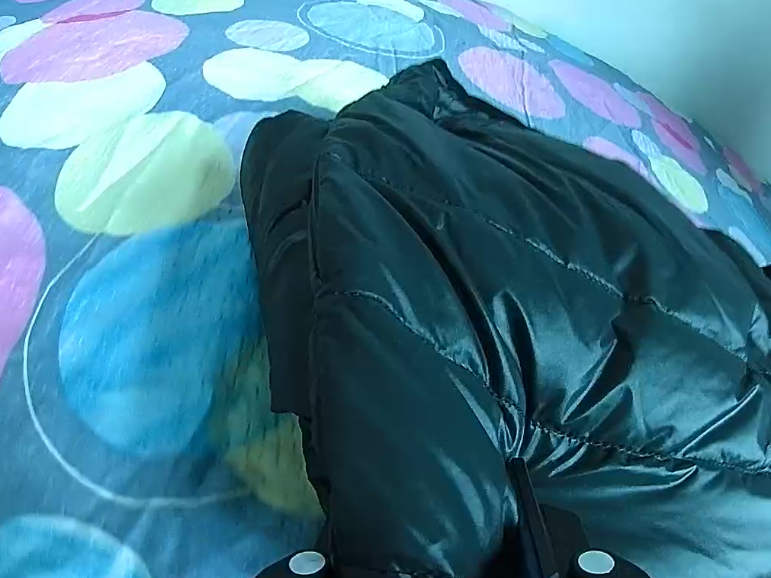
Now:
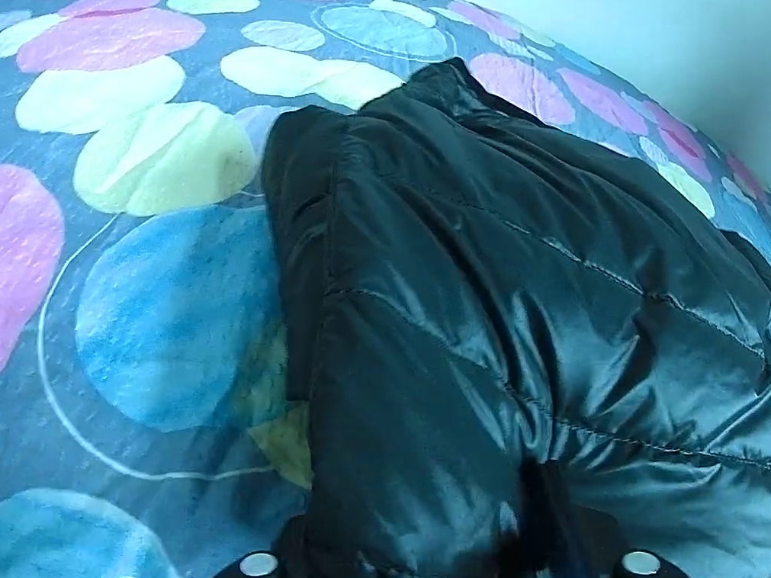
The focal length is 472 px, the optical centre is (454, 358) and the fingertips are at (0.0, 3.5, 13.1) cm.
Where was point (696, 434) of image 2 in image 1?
[672, 439]
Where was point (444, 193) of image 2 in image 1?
[427, 193]
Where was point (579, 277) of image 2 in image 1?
[561, 279]
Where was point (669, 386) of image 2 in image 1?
[646, 391]
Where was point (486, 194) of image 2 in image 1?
[470, 194]
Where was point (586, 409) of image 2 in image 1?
[561, 414]
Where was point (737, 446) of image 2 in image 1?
[714, 450]
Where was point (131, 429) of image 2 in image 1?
[114, 456]
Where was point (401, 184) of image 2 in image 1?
[383, 185]
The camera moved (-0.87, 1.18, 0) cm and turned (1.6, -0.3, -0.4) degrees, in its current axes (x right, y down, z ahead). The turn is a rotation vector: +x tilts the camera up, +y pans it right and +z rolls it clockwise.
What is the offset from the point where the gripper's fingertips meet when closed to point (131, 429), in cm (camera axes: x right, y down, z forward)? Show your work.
In image 1: (114, 456)
Lens distortion: too large to triangulate
Estimated depth: about 11.8 cm
Right of the camera: about -9.9 cm
Down from the camera: about 2.2 cm
From the fingertips = (right, down, depth) - fingertips = (-9.9, 2.2, 11.8) - (0.0, 3.5, 13.1) = (-9.9, -1.3, -1.3) cm
Would the fingertips close on that exact spot? no
